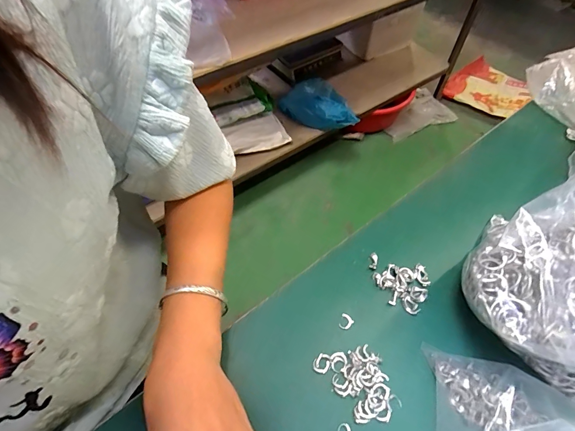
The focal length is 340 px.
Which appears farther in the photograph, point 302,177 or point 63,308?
point 302,177

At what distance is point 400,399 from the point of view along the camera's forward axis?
29.4 cm

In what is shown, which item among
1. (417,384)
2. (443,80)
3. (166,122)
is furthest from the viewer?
(443,80)

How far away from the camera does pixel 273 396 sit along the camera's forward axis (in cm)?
29.5

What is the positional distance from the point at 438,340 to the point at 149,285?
30.4 centimetres

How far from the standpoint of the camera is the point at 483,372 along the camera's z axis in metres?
0.294

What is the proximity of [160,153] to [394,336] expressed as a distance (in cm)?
26.3

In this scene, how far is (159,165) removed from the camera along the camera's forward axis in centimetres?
24.7

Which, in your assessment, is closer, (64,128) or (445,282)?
(64,128)

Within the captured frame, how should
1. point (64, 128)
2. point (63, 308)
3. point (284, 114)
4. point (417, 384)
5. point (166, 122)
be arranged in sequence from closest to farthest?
point (64, 128) → point (63, 308) → point (166, 122) → point (417, 384) → point (284, 114)

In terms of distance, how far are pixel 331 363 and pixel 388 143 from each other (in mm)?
1339

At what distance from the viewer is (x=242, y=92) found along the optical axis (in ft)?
3.862

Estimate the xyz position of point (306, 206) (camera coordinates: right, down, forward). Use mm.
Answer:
(69, -34, 1237)

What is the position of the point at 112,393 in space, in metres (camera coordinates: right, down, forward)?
(-0.188, 0.191, 0.367)

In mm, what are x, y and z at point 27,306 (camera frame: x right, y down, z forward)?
(-131, 46, 173)

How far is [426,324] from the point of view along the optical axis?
33.3 cm

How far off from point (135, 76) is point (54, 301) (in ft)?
0.452

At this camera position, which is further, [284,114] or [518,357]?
[284,114]

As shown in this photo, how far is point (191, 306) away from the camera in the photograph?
28.3 cm

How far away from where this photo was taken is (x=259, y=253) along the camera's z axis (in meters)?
1.239

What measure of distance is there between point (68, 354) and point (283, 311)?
0.576ft

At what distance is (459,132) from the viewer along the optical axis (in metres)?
1.507

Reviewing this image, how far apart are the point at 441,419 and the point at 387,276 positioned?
0.427 feet
